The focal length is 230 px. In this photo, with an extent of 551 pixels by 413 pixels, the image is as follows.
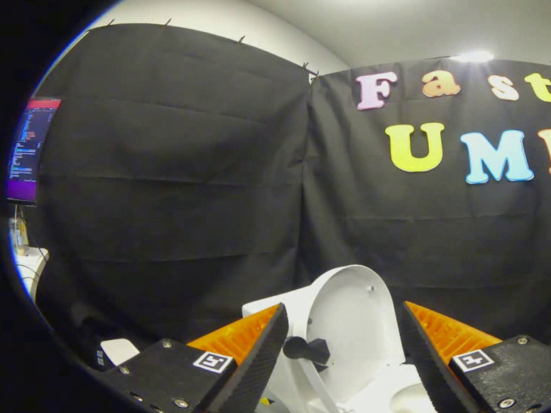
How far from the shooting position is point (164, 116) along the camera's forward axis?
37.94 inches

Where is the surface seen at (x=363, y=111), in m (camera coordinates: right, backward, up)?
(0.502, -1.260, 0.692)

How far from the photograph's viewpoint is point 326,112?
4.559 ft

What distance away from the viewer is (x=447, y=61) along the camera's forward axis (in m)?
0.92

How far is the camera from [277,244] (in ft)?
3.91

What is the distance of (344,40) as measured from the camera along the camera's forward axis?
2.16 m

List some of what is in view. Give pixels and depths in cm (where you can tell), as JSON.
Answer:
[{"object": "toilet lid", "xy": [353, 316]}, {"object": "black cloth wall", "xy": [172, 178], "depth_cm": 97.6}, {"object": "seat", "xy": [402, 402]}]

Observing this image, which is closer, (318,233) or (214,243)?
(214,243)

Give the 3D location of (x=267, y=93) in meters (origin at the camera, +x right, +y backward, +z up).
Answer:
(-0.107, -1.340, 0.820)

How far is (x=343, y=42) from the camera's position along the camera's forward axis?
220.4 centimetres

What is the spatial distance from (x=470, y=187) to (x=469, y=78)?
84.2 cm

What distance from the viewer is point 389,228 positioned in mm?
1020

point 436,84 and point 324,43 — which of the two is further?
point 324,43

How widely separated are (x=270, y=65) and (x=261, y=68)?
109mm

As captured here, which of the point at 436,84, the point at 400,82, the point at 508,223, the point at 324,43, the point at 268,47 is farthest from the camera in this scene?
the point at 324,43

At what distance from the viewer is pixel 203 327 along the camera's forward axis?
3.026 feet

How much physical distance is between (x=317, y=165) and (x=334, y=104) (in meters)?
0.53

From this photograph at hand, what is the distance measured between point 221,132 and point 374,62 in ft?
8.89
